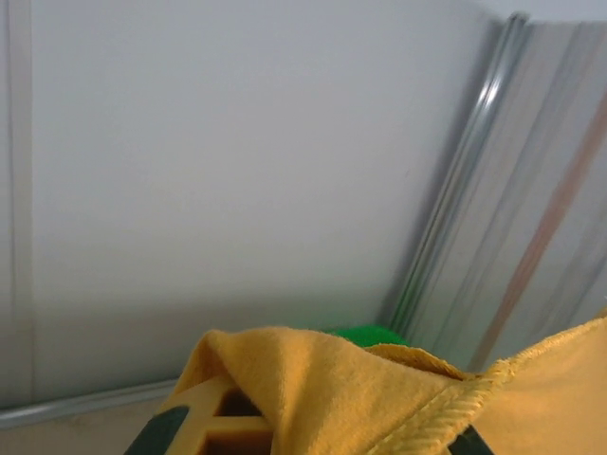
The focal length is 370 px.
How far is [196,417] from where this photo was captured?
0.061 m

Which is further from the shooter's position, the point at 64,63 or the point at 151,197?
the point at 151,197

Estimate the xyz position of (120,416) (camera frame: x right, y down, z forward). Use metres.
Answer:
(-0.343, 0.368, 0.702)

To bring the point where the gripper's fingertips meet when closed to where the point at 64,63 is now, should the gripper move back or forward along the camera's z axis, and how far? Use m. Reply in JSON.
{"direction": "forward", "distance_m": 0.453}

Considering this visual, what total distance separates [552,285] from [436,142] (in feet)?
1.429

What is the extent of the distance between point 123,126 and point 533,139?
841mm

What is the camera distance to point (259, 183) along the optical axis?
0.781 m

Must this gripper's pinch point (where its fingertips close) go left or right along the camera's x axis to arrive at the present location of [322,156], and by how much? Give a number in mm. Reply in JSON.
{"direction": "right", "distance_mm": 51}

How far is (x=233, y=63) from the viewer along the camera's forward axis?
652 mm

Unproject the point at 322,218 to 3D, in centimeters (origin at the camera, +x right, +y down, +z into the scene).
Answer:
(5.7, -1.6, 90.3)

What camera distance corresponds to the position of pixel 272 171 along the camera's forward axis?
0.783 meters

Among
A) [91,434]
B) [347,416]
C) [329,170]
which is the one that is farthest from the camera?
[329,170]

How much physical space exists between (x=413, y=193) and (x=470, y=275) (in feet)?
0.851

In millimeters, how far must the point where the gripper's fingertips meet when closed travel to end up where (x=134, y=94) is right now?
630

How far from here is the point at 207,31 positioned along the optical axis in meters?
0.610

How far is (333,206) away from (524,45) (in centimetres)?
56.9

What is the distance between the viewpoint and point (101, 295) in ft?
2.391

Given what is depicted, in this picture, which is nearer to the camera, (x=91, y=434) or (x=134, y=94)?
(x=134, y=94)

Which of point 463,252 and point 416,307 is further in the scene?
point 416,307

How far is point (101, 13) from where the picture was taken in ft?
1.768

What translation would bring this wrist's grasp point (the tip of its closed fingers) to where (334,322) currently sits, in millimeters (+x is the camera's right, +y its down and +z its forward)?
(102, 256, 1006)

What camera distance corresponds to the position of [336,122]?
80.2 centimetres

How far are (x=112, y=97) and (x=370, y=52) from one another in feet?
1.658

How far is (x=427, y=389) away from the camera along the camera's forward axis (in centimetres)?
6.7

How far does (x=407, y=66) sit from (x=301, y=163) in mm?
325

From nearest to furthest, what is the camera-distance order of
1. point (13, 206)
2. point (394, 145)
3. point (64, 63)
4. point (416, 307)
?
point (64, 63) → point (13, 206) → point (394, 145) → point (416, 307)

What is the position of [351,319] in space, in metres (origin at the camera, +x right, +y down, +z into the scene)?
(0.158, 0.290, 1.132)
